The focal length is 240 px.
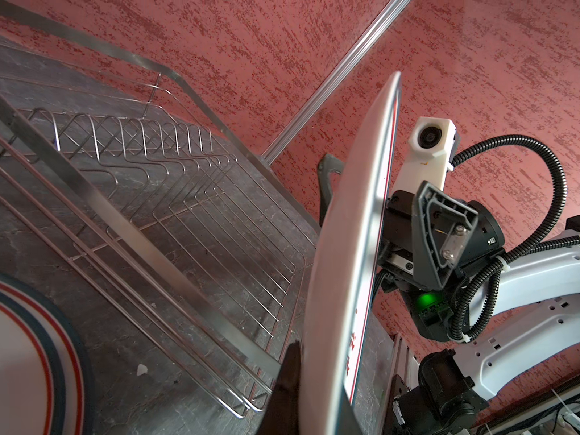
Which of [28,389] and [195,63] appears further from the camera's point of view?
[195,63]

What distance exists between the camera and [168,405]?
21.6 centimetres

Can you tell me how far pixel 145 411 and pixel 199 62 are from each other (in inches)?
23.56

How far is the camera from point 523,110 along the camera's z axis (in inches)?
23.57

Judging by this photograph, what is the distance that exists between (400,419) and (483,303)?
27.0 centimetres

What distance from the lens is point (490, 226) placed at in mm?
242

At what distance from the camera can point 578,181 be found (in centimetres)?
54.4

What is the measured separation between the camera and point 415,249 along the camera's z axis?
156 mm

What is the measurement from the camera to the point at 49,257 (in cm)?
22.9

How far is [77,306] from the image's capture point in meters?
0.220

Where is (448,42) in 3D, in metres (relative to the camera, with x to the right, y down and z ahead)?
(0.473, -0.487, 0.690)

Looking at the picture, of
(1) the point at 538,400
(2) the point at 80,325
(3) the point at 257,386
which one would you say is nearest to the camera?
(2) the point at 80,325

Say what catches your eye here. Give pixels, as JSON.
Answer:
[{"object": "dish rack", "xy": [173, 210]}]

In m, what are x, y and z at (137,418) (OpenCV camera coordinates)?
(-0.117, 0.145, 0.198)

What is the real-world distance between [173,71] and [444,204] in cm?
45.8

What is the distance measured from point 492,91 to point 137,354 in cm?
91.7

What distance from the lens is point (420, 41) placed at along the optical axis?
0.727 meters

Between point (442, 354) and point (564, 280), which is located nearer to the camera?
point (564, 280)
